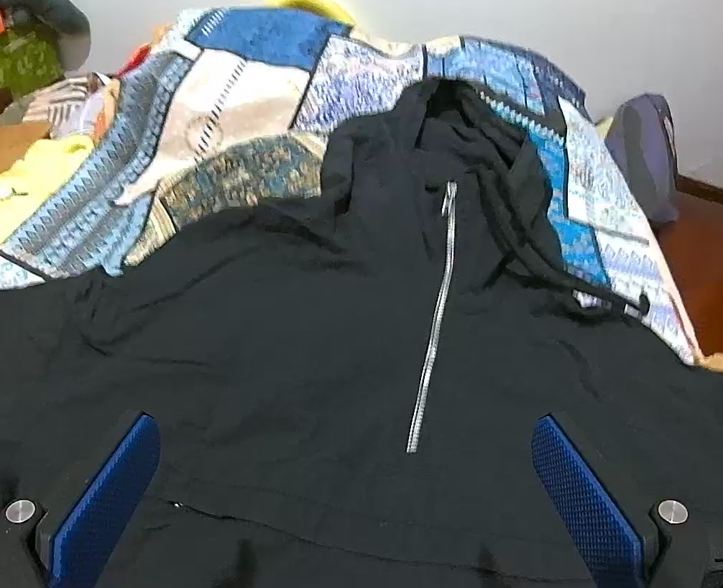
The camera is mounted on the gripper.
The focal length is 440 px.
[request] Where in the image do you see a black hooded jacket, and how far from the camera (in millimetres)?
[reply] (x=284, y=364), 251mm
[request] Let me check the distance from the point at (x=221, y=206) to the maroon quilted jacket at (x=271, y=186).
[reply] Not visible
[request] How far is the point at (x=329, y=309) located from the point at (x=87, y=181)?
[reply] 428mm
